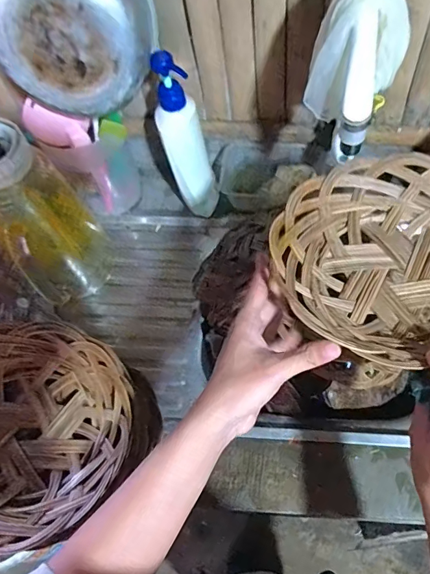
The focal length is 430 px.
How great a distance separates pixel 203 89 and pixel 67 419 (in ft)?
1.765

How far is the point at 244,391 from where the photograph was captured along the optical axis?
340 millimetres

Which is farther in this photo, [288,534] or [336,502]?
[288,534]

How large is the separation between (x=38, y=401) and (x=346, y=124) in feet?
1.510

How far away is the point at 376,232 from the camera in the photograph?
0.433 metres

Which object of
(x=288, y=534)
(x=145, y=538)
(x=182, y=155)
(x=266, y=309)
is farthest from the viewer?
(x=288, y=534)

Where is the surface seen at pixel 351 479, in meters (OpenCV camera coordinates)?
(0.186, 0.262, 0.527)

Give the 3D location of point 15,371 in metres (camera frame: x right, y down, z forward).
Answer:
(-0.230, 0.106, 0.536)

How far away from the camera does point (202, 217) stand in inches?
31.95

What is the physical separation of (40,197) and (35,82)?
0.130 metres

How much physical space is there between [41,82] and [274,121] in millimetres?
345

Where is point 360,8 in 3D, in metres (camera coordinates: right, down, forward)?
(0.143, -0.252, 0.455)

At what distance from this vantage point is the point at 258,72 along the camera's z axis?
0.723 meters

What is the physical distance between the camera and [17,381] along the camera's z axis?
0.534m

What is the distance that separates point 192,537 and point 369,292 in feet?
4.207

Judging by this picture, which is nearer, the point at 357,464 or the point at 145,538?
the point at 145,538

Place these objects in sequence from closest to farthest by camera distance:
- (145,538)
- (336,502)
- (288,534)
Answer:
(145,538)
(336,502)
(288,534)

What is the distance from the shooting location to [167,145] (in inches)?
27.70

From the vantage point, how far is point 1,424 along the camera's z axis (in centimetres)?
51.5

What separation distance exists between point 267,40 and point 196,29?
98 millimetres

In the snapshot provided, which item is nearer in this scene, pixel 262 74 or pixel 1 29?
pixel 1 29

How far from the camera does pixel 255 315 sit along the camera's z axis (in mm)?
374

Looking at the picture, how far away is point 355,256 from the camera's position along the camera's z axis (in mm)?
419
